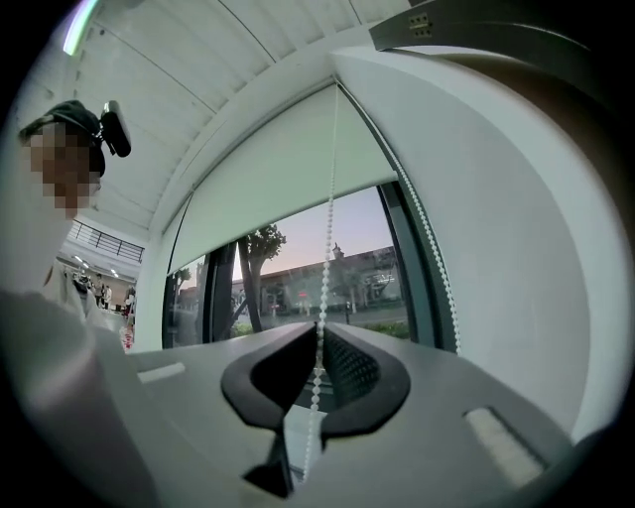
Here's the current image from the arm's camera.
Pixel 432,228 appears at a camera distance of 10 in.
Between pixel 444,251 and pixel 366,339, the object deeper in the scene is pixel 444,251.
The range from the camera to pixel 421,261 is 11 in.
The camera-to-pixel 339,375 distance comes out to 3 in.
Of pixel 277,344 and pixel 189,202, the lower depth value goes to pixel 277,344.
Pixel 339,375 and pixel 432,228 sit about 12 in from each other.
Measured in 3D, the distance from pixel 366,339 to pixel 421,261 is 11 in.
